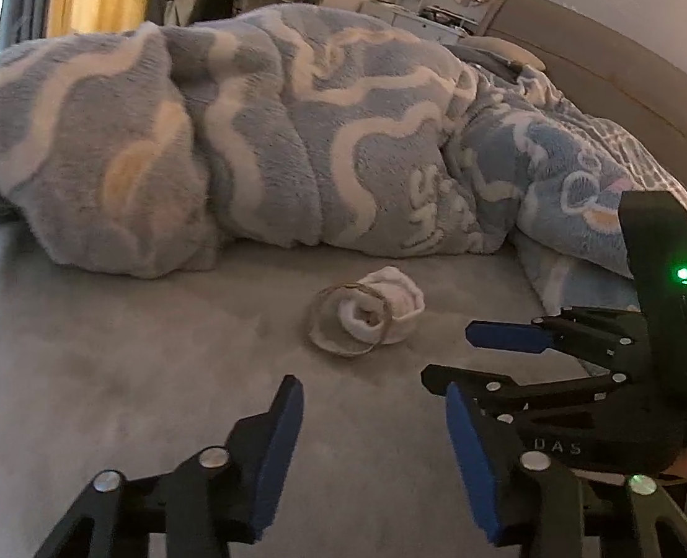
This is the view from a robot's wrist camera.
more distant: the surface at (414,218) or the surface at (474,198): The surface at (474,198)
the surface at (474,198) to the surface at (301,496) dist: 32.6 cm
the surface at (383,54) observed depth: 30.9 cm
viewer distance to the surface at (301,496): 15.4 cm
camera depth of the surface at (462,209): 35.7 cm
